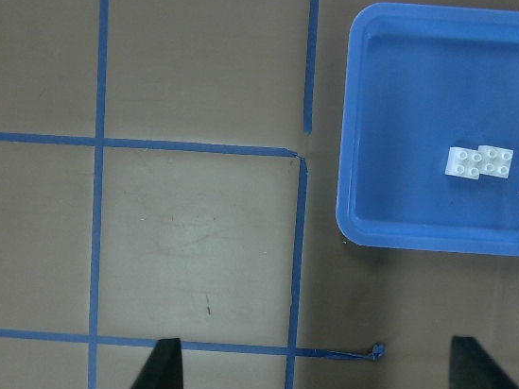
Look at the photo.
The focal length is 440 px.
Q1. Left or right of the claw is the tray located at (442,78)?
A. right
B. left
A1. A

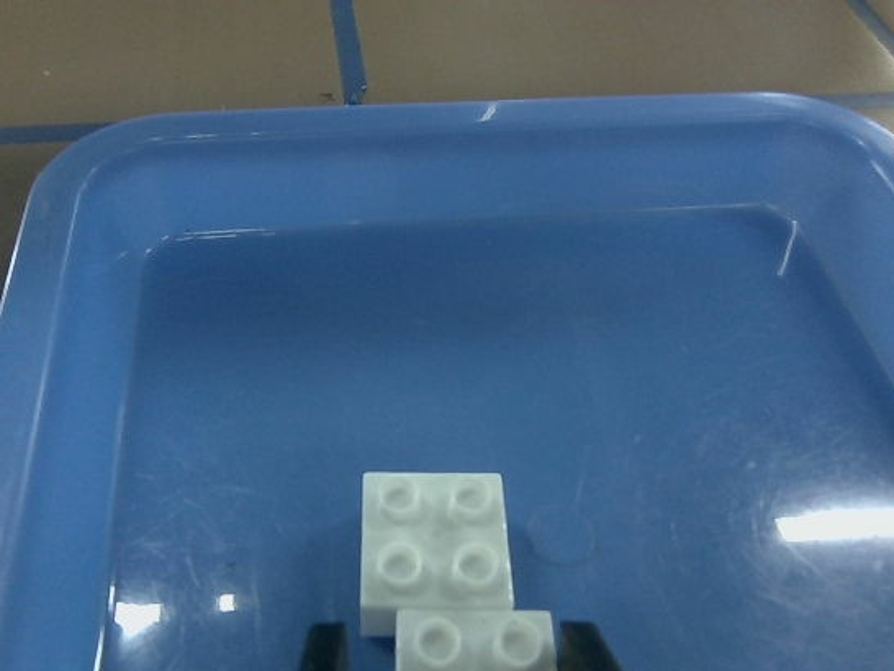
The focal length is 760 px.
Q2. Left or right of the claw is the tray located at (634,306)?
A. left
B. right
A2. B

